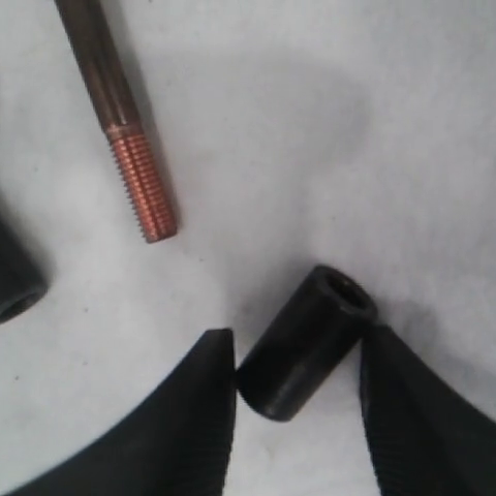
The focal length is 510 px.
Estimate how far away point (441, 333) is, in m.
0.121
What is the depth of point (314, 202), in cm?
12.3
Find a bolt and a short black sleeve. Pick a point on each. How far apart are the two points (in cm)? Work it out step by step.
Bolt: pixel (136, 186), depth ≈ 12.4 cm
Short black sleeve: pixel (311, 329), depth ≈ 11.2 cm
Difference across the image ≈ 5.3 cm
Depth difference = 12.4 - 11.2 = 1.2 cm
Straight-line distance = sqrt(difference across the image^2 + depth difference^2) = sqrt(5.3^2 + 1.2^2) = 5.4 cm
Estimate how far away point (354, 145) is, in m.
0.119
